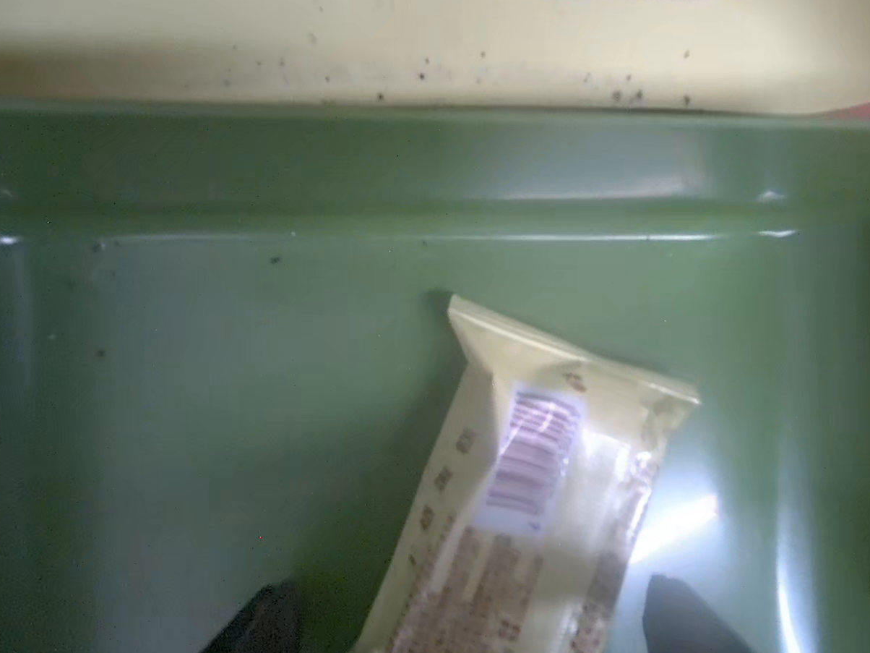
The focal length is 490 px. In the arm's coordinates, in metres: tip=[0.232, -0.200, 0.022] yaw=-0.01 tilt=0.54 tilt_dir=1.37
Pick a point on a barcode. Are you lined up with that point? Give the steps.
Barcode: at (541, 432)
Spot straight below the gripper: (473, 568)
Gap right in the image ~ 0.013 m
Gap up in the image ~ 0.028 m
Image right, in the arm's axes = (cos(yaw), sin(yaw)) = (cos(-0.01), sin(-0.01)) = (1.000, -0.010)
Image up, in the arm's axes = (-sin(yaw), cos(yaw)) = (0.010, 1.000)
Move = gap right * image right + gap up * image up = 0.013 * (1.000, -0.010) + 0.028 * (0.010, 1.000) = (0.013, 0.028) m
Target = tip + move = (0.232, -0.200) + (0.013, 0.028) = (0.245, -0.172) m
Distance to move = sqrt(0.013**2 + 0.028**2) = 0.031 m
Lined up (within 0.02 m)? 0.031 >= 0.02, so no
